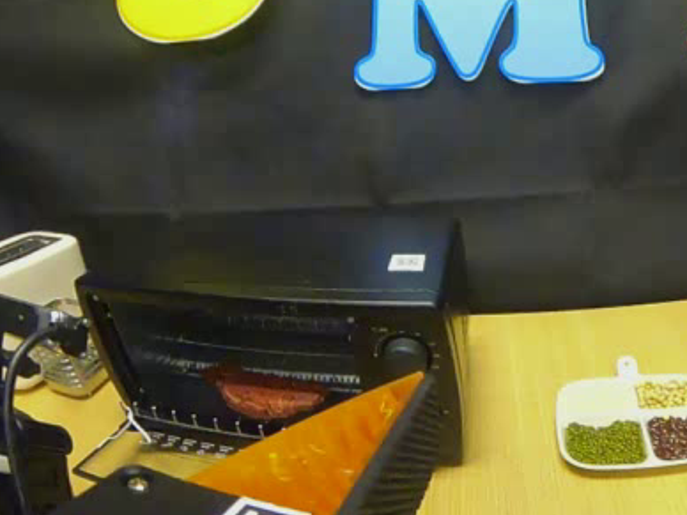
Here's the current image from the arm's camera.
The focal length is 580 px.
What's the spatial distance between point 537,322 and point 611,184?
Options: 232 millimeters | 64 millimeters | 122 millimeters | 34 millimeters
232 millimeters

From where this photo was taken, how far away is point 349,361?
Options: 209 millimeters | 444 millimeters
444 millimeters

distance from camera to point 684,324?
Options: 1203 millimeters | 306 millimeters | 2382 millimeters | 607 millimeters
607 millimeters

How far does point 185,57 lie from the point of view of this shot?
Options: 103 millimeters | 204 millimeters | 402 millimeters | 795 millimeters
795 millimeters

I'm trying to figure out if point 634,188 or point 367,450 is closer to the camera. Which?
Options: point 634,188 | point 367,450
point 367,450

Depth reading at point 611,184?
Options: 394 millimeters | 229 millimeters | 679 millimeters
679 millimeters

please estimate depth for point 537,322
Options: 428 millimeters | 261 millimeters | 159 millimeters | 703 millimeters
703 millimeters

